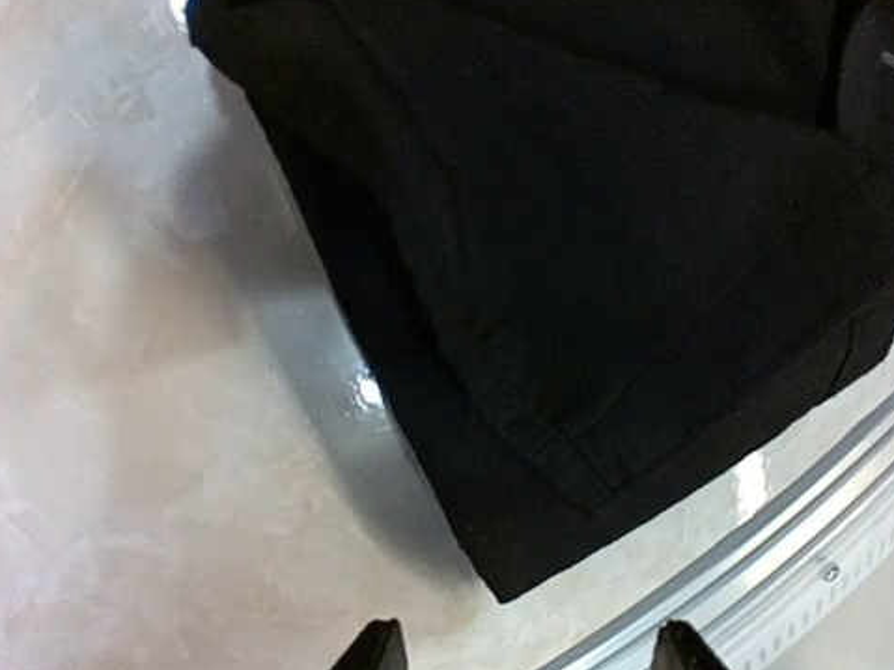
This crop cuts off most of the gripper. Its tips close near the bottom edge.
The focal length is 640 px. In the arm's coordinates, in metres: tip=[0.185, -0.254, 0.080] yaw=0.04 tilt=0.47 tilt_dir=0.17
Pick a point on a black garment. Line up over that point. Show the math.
Black garment: pixel (626, 148)
Spot straight below the gripper: (418, 478)
Error right in the image ≈ 0.045 m
Error up in the image ≈ 0.070 m
Image right, in the arm's axes = (cos(yaw), sin(yaw)) = (cos(0.04), sin(0.04)) = (0.999, 0.040)
Image up, in the arm's axes = (-sin(yaw), cos(yaw)) = (-0.040, 0.999)
Move = error right · image right + error up · image up = 0.045 · (0.999, 0.040) + 0.070 · (-0.040, 0.999) = (0.042, 0.072) m
Target = tip + move = (0.185, -0.254) + (0.042, 0.072) = (0.227, -0.182) m
Distance to move = √(0.042² + 0.072²) = 0.083 m
Lined up before the move (within 0.02 m)? 0.083 ≥ 0.02, so no
